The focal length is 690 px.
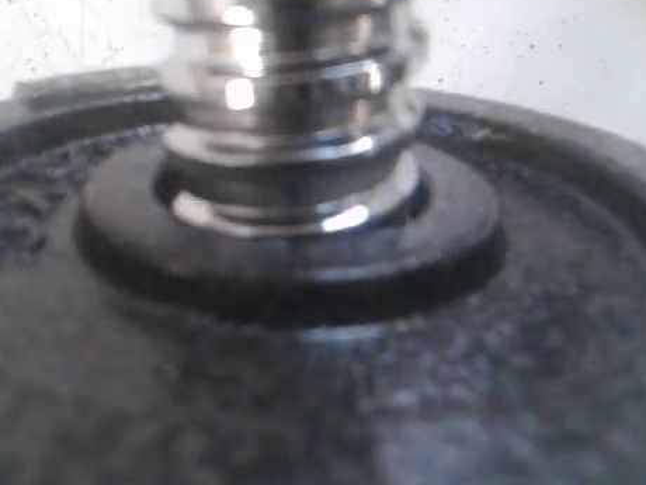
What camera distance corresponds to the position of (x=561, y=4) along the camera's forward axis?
0.173 metres

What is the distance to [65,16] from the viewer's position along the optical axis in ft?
0.481

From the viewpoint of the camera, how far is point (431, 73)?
0.168 metres

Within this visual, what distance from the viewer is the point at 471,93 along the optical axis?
17.0 cm

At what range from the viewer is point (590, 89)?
0.575 ft

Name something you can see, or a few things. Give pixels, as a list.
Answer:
- dumbbell bar [287,73]

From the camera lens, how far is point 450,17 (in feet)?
0.546
